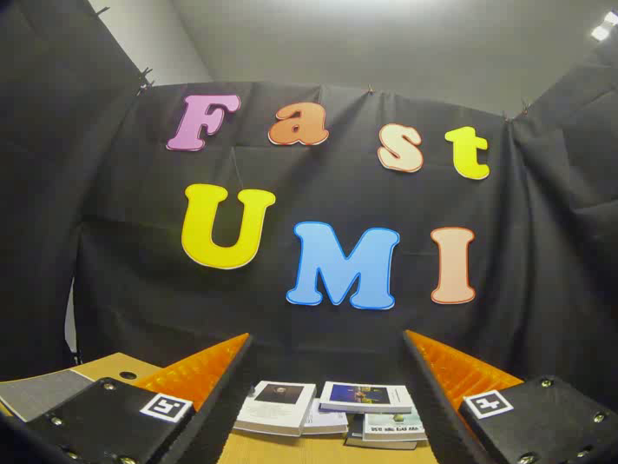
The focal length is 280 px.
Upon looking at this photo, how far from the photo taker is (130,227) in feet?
3.20

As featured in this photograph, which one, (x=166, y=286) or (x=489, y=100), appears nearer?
(x=166, y=286)

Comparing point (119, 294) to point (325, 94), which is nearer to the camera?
point (119, 294)

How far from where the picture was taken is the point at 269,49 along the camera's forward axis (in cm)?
199.7

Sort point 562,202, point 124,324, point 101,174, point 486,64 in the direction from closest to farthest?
point 562,202 < point 124,324 < point 101,174 < point 486,64

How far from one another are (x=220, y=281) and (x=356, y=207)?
1.798 ft

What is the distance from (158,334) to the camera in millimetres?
876

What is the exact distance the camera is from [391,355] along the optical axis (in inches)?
32.61

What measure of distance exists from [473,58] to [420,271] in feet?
7.16

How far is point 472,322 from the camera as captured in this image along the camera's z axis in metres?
0.83

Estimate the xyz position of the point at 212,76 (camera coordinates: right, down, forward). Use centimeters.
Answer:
(-101.0, -177.9, 236.4)

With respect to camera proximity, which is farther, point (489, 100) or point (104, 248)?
point (489, 100)

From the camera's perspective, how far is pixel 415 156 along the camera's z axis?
3.256 feet

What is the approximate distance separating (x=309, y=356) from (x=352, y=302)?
9.91 inches

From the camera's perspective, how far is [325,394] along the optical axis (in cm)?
62.4

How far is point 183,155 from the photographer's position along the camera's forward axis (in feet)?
3.44

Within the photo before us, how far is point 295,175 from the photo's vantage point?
1.00m

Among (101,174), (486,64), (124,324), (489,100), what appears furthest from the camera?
(489,100)

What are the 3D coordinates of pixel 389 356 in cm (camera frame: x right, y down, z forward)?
(25.6, 47.2, 82.8)

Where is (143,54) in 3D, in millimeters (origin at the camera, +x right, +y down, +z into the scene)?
(-1176, -1381, 1332)

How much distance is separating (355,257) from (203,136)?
82.1 cm

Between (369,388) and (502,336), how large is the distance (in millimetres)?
503

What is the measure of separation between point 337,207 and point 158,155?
790 mm
